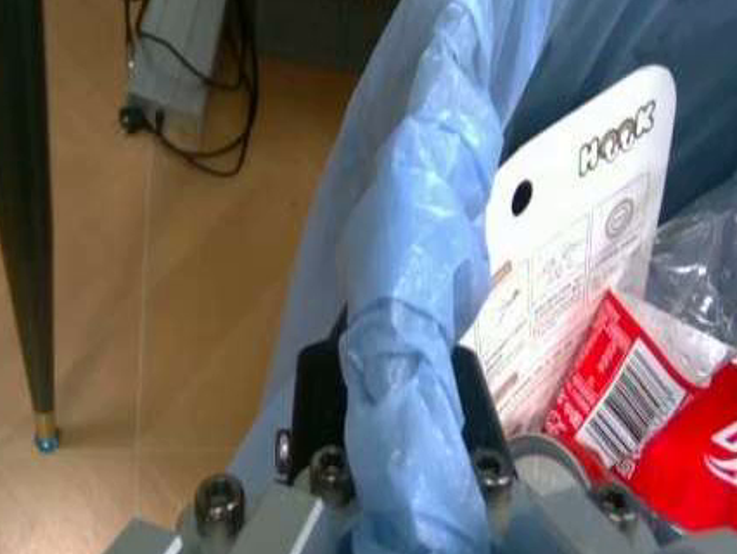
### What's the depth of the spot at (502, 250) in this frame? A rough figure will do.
15 centimeters

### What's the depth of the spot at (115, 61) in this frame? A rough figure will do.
101 centimeters

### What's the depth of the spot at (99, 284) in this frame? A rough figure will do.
86 centimeters

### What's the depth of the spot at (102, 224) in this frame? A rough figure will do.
89 centimeters

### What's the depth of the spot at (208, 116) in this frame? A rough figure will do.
103 centimeters

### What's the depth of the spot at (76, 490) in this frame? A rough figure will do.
74 centimeters

